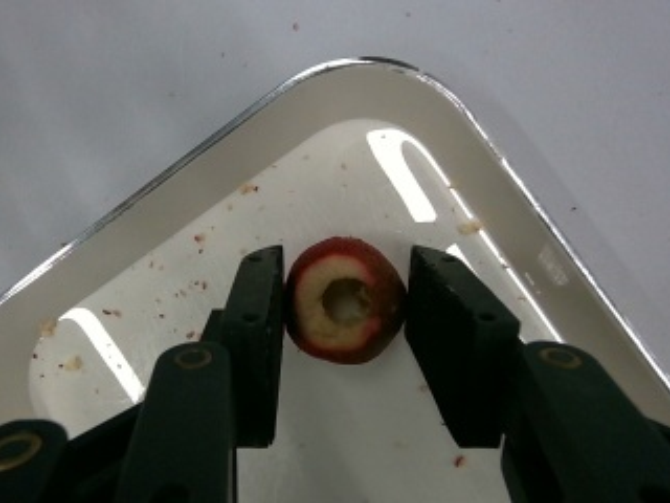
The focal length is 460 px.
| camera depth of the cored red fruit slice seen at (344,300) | 8.5cm |
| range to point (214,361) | 6.5cm |
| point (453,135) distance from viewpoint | 10.7cm |
